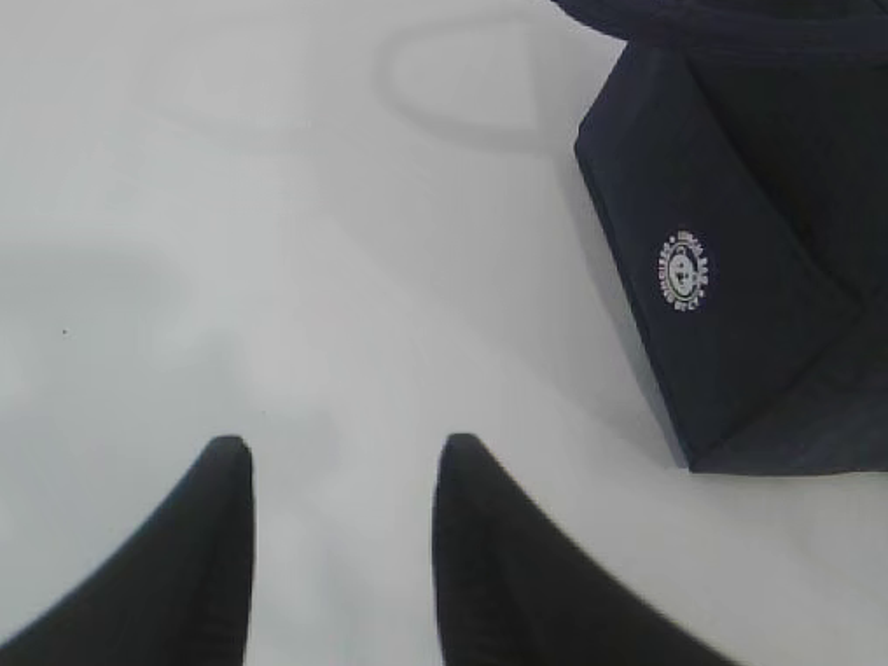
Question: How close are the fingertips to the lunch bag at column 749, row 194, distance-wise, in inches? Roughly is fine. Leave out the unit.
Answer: 7

